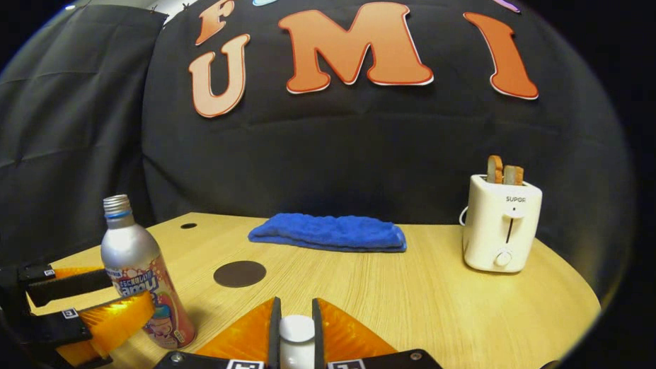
Operator: How far away does the lid at (296, 330) sit from the point where this was shot?
A. 10.4 cm
B. 21.6 cm
C. 5.0 cm
D. 2.4 cm
Robot: A
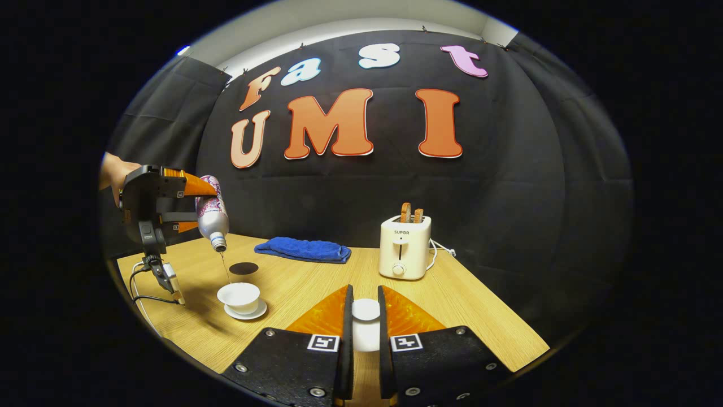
Operator: How far away does the round dark coaster at (244, 268) sit from the point where this was shot?
A. 21.0 cm
B. 44.5 cm
Robot: B
